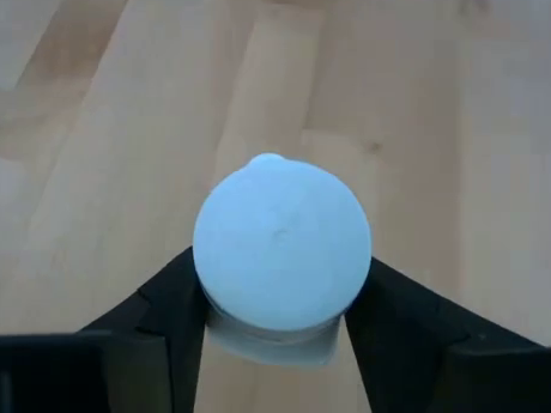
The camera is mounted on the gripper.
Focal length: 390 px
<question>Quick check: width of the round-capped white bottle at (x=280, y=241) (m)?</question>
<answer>0.037 m</answer>
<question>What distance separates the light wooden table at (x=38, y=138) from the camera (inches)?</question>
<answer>9.4 in</answer>
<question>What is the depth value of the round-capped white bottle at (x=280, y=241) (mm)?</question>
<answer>83 mm</answer>
